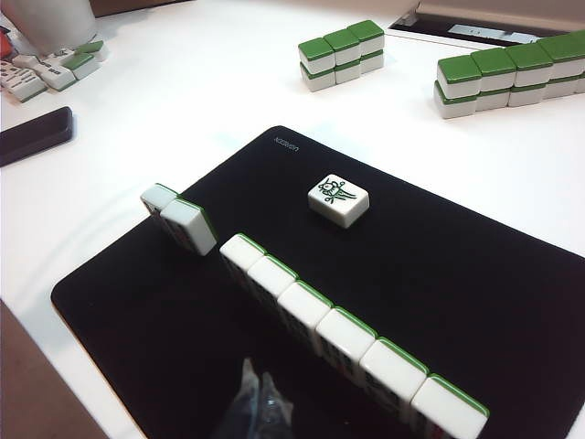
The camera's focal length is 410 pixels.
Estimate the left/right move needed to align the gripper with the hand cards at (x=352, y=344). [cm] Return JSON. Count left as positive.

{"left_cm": -3.8}

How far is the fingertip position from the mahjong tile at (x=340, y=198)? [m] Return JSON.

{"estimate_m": 0.263}

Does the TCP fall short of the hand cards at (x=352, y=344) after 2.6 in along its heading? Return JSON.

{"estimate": true}

